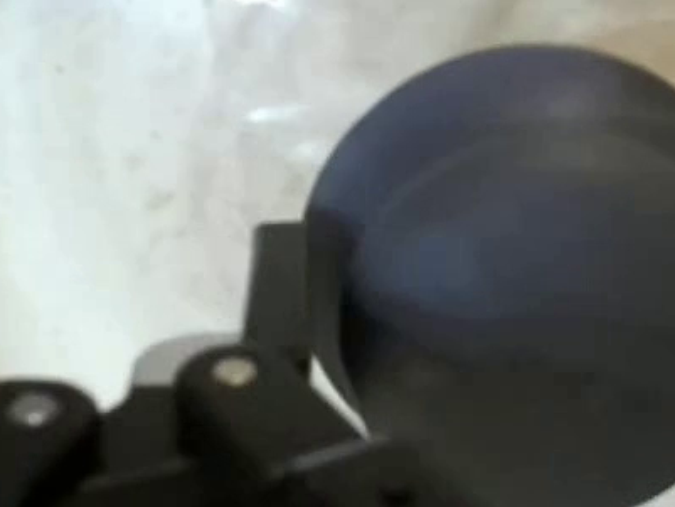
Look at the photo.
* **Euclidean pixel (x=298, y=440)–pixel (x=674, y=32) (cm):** 18.2
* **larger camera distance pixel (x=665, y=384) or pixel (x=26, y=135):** pixel (x=26, y=135)
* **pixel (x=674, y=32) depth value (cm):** 26.3
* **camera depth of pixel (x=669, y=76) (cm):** 26.6
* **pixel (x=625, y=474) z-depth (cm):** 16.1
